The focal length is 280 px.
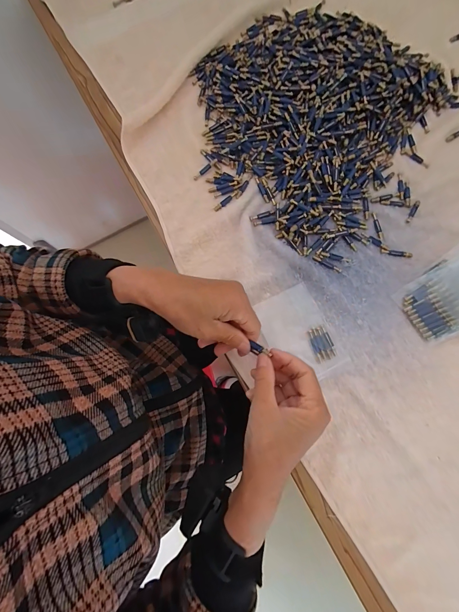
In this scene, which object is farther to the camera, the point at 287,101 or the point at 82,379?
the point at 287,101

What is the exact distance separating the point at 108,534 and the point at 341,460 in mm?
240

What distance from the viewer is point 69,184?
3.114ft

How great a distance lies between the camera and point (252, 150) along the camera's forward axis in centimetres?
39.2

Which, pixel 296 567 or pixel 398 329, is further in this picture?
pixel 296 567

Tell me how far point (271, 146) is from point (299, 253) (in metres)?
0.161

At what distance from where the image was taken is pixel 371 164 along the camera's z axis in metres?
0.383

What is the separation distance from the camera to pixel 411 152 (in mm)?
394

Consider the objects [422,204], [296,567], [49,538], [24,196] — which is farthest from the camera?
[296,567]

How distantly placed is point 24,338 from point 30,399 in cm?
9.0

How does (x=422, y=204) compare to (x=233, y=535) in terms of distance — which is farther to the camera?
(x=422, y=204)

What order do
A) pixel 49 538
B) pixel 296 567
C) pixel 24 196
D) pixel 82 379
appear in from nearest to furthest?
1. pixel 49 538
2. pixel 82 379
3. pixel 24 196
4. pixel 296 567

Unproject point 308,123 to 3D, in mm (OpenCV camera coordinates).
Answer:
(112, -259, 395)

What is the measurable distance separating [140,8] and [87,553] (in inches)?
28.29

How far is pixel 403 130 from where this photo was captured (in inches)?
15.76

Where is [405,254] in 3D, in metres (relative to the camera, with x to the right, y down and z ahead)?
(0.228, -0.068, 0.362)

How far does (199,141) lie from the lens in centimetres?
40.3

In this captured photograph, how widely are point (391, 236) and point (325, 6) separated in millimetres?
408

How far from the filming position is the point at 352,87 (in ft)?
1.282

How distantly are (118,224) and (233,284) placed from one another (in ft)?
3.383

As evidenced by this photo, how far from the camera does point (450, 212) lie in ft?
1.235

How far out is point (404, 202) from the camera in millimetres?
379

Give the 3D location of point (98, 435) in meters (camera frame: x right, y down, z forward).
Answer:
(-0.098, 0.097, 0.209)
